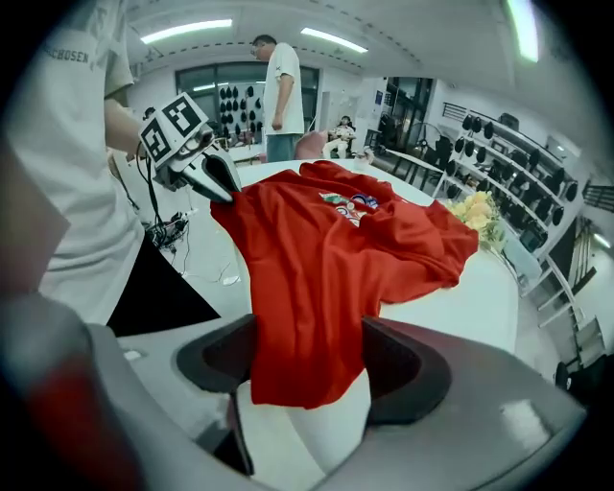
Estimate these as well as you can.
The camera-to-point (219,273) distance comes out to 1.104 m.
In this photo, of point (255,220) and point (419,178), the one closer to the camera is point (255,220).
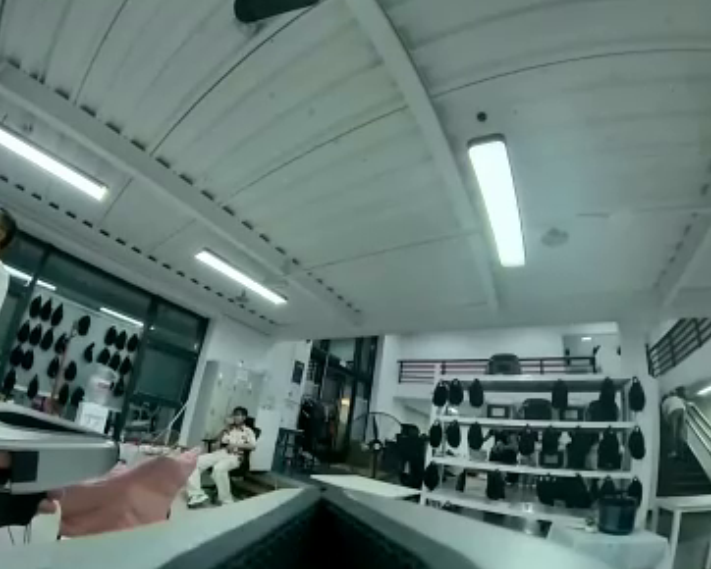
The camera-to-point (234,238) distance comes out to 2.721 m.
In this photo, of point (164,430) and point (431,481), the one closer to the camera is point (431,481).
